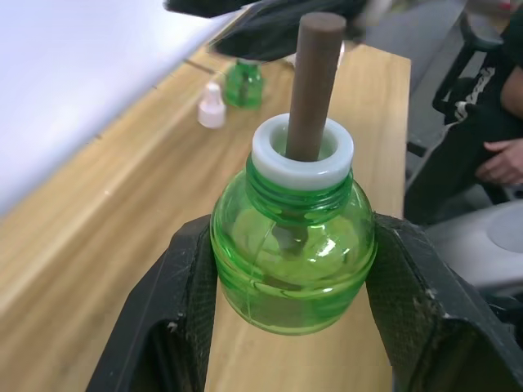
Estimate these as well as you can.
Q: Which is safer from a crop that removes the bottom part of the photo, the brown wick or the green liquid bottle at pixel (x=292, y=253)?
A: the brown wick
Q: To slide the green liquid bottle at pixel (x=292, y=253) horizontally in the image until it touches the small white cap at pixel (x=212, y=110), which way does the green liquid bottle at pixel (x=292, y=253) move, left or right?
A: left
Q: Would the claim 'the brown wick sits to the left of the small white cap at pixel (x=212, y=110) from the camera's view' be a mistake?
A: yes
Q: Sweeping a ruler's edge top-to-bottom across the picture, which object does it meet first, the brown wick or the green liquid bottle at pixel (x=292, y=253)?
A: the brown wick
